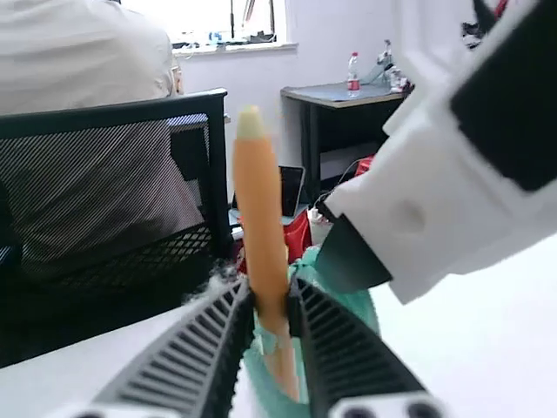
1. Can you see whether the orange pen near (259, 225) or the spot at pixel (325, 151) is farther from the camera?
The spot at pixel (325, 151), I'd say.
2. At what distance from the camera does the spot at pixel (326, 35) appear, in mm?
Looks like 2135 mm.
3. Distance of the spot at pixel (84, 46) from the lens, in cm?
It's about 64.9 cm away.
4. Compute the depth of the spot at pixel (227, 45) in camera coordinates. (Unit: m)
It's 1.994 m away.
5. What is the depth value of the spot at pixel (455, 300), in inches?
Roughly 17.7 in.
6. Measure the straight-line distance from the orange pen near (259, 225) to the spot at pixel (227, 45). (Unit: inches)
That's roughly 81.6 in.
